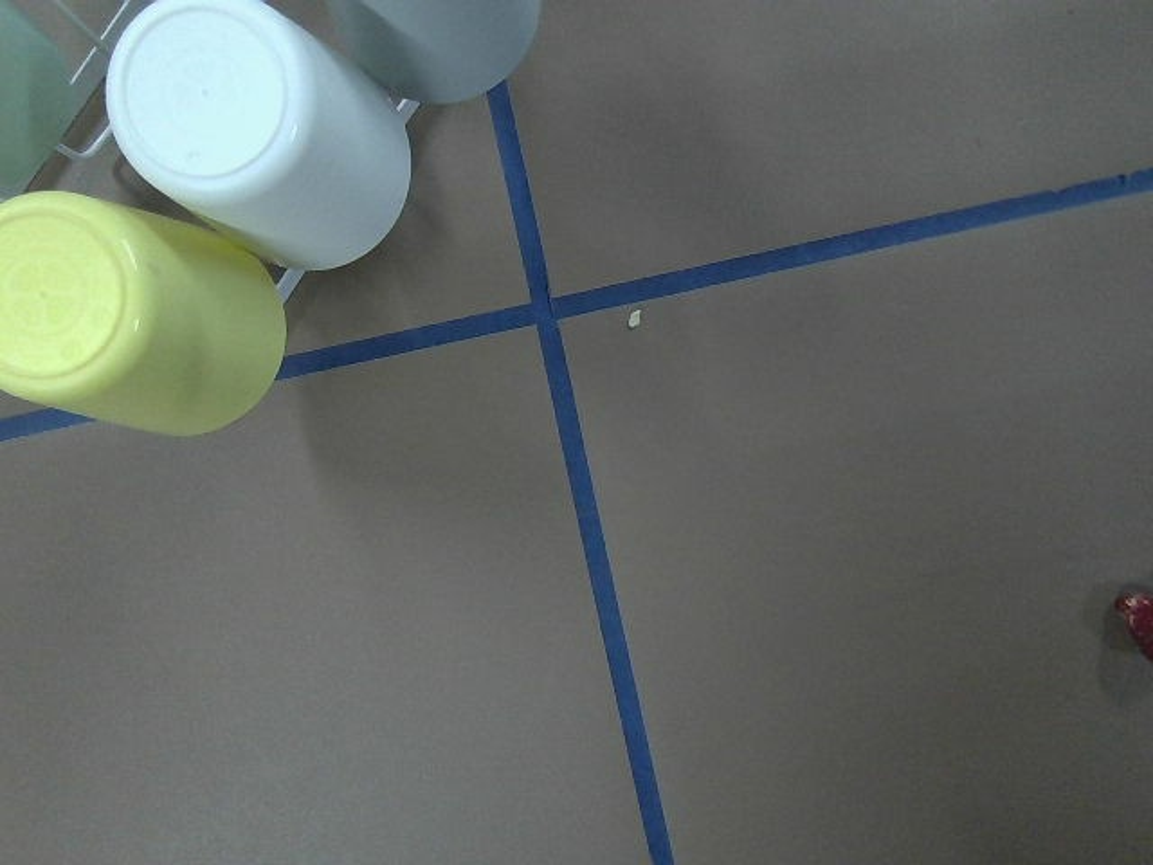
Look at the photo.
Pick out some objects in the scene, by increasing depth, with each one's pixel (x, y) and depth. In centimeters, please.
- white cup: [231, 110], 22.2 cm
- yellow cup: [125, 316], 22.3 cm
- white cup: [424, 51], 27.0 cm
- light green cup: [38, 101], 30.7 cm

